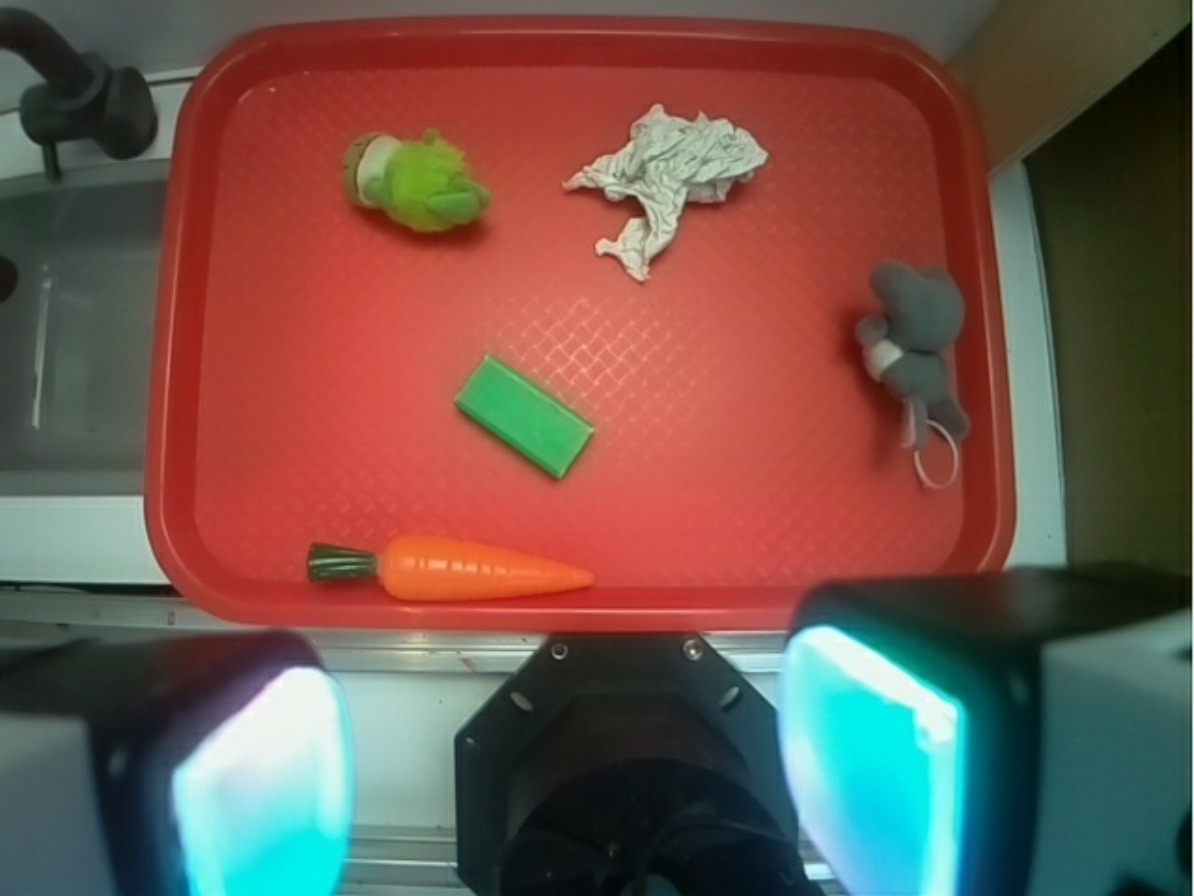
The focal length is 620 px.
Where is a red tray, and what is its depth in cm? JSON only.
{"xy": [204, 280], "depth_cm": 30.0}
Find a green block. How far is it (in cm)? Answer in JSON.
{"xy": [527, 415], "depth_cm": 28.4}
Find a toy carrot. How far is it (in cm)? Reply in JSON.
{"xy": [458, 568], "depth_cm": 27.6}
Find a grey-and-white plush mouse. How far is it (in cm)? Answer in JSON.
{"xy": [913, 350], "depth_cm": 26.9}
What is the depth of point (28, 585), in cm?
29.4
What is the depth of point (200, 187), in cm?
29.9
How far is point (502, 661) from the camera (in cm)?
29.0
